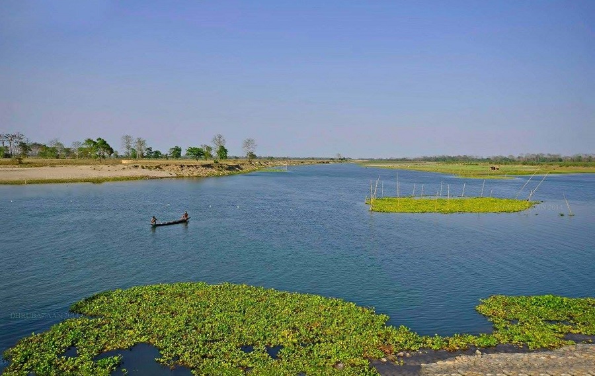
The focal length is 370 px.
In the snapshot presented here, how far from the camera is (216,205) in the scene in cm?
6122

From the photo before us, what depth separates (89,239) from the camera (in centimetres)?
3591

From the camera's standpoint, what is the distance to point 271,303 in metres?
20.8

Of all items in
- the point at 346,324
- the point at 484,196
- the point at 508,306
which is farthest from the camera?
the point at 484,196

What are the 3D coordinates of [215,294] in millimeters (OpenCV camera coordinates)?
(-4903, 6372, 22047)

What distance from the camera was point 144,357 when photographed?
15719 millimetres

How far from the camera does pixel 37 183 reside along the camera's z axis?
7981cm

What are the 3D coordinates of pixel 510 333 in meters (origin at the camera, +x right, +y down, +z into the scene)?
(10.64, 7.24, 18.33)

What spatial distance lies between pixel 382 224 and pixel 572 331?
94.1 ft

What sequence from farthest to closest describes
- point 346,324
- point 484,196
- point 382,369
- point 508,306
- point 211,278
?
point 484,196
point 211,278
point 508,306
point 346,324
point 382,369

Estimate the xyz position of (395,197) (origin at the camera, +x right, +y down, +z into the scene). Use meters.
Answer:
(19.17, 1.88, 72.19)

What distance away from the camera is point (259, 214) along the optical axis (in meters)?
53.0

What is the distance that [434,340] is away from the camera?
17531mm

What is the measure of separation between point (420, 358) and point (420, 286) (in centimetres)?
1049

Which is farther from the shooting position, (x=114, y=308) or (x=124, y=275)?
(x=124, y=275)

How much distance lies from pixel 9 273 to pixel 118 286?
871 centimetres

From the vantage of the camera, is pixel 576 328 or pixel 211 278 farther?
pixel 211 278

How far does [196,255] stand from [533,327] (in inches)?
971

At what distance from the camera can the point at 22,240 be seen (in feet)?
112

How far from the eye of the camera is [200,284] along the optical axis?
2353 cm

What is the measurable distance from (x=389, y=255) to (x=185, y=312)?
20090mm

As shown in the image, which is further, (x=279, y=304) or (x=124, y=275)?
(x=124, y=275)

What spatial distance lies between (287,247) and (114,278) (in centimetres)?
1522
